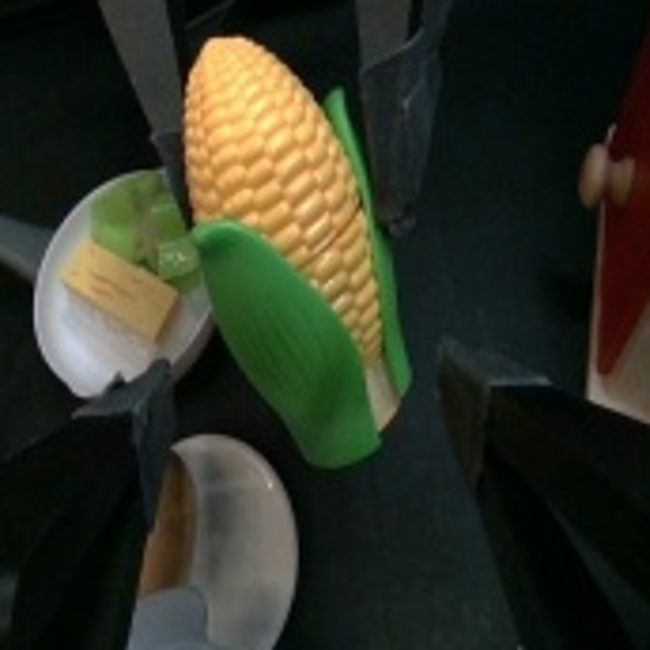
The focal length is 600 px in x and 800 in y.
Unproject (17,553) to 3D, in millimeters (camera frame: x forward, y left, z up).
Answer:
(74, 40, -22)

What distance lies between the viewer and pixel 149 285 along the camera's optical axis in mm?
443

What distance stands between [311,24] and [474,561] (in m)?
0.391

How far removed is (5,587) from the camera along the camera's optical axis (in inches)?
2.73

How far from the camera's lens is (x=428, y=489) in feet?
1.281

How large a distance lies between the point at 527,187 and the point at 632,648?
1.286 feet

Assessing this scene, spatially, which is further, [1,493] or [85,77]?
[85,77]

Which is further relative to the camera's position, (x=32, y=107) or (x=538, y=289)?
(x=32, y=107)

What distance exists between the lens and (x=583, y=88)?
0.498 metres

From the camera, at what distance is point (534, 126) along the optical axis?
0.489 meters

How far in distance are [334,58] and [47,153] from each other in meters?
0.283

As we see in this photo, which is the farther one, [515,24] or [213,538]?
[515,24]

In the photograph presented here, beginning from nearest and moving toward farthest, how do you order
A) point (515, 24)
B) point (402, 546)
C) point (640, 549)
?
point (640, 549) → point (402, 546) → point (515, 24)

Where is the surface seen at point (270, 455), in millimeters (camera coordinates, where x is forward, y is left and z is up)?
(411, 38, -68)

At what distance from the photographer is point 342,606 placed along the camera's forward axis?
36.9 centimetres

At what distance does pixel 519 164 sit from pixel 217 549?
315mm

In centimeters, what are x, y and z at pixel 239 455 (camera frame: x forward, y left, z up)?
(40.2, 5.8, -6.6)

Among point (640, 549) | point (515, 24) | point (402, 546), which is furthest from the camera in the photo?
point (515, 24)

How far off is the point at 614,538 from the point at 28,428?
0.446 m

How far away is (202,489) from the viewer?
401mm

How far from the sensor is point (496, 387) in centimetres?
11.9

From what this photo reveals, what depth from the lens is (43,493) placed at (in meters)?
0.086

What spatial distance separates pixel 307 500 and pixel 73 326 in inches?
8.37
